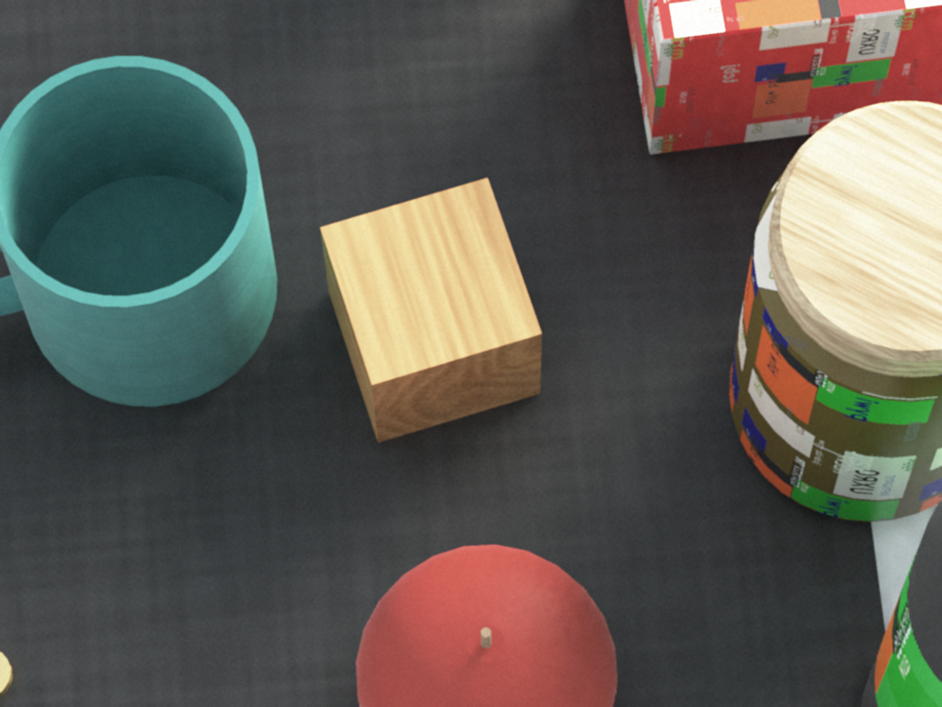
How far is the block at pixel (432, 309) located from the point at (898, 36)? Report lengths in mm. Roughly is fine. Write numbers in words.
One hundred forty-four millimetres.
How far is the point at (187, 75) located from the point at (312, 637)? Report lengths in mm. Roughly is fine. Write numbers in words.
One hundred fifty-four millimetres.
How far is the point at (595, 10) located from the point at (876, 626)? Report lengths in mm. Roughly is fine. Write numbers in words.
One hundred ninety-seven millimetres.
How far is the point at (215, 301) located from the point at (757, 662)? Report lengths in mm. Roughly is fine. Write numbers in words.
One hundred seventy-four millimetres.
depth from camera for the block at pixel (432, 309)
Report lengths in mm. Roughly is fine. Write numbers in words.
Nine hundred five millimetres.
